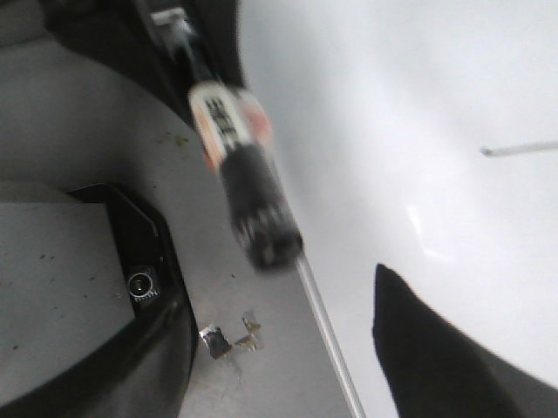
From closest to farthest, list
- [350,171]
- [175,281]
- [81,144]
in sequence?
[350,171]
[175,281]
[81,144]

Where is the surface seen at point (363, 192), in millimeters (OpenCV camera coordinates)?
(74, -5, 364)

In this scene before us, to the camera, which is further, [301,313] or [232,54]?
[301,313]

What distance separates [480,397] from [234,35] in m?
0.146

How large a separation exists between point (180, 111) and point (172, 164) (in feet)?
3.314

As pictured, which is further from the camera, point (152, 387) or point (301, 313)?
point (301, 313)

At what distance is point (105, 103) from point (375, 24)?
0.987 metres

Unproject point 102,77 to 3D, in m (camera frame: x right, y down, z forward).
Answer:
(-0.469, -0.330, 1.168)

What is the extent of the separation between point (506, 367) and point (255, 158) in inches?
3.90

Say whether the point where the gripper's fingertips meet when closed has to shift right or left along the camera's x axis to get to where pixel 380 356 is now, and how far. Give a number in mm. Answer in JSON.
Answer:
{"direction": "right", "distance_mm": 24}

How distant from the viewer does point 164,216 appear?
1.127m

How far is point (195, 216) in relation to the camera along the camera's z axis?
1.134 metres

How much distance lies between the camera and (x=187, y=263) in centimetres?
110.8

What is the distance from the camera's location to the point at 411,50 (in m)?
0.311

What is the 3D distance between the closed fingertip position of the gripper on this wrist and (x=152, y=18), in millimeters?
110

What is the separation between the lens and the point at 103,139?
1.133 meters

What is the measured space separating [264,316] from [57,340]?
0.552 m

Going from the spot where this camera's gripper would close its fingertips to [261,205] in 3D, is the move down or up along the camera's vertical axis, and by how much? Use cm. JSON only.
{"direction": "up", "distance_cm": 3.0}

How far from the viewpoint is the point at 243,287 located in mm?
1103

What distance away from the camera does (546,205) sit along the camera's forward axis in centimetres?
26.0

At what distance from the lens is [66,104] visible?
1142 millimetres

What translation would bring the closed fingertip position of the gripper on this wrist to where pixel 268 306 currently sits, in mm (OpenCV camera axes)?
(-22, 242, 981)

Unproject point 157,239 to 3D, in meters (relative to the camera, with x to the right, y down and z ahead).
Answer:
(-0.281, 0.097, 1.017)

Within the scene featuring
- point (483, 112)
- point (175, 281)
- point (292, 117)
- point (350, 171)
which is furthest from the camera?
point (175, 281)

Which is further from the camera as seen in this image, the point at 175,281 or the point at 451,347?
the point at 175,281

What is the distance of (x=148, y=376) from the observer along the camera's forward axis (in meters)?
0.085

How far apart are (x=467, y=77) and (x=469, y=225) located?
0.099 metres
